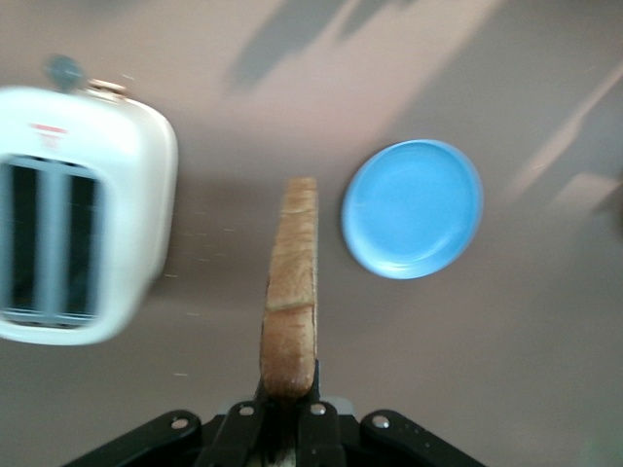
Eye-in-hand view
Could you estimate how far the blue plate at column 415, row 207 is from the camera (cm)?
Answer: 54.3 cm
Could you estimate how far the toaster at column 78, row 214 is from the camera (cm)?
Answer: 32.2 cm
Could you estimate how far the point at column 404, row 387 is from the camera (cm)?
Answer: 65.1 cm
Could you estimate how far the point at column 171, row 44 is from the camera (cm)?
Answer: 42.6 cm
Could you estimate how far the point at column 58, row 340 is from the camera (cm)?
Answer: 33.4 cm
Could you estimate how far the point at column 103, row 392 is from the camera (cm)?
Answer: 54.2 cm
